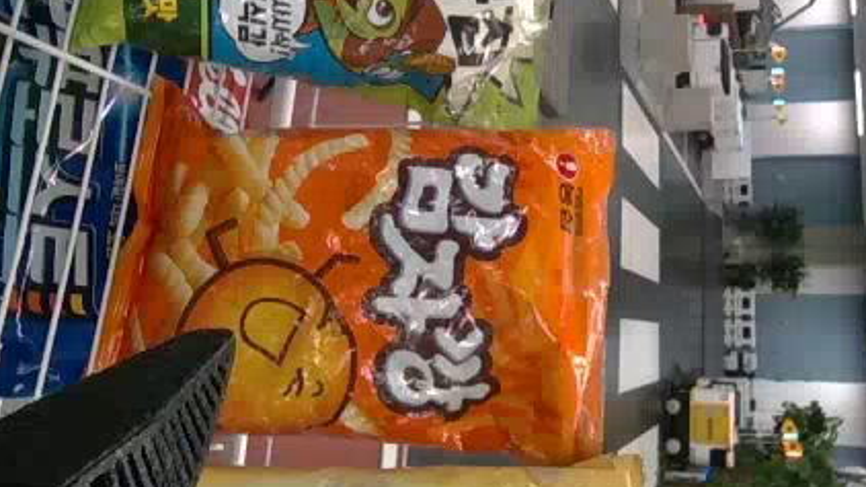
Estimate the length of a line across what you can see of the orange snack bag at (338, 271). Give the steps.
Real size ≈ 21.7 cm
Edge pixels: (126, 248), (603, 301)
Size in the image = √((603 - 126)² + (301 - 248)²) = 480 px
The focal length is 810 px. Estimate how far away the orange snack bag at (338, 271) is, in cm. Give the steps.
Distance = focal length × real size / size in the image = 810 × 21.7 / 480 = 36.6 cm
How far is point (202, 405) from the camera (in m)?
0.134
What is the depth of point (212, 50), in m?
0.354
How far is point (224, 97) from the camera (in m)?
0.441
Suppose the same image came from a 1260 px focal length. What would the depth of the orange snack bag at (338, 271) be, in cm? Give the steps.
Distance = focal length × real size / size in the image = 1260 × 21.7 / 480 = 57.0 cm
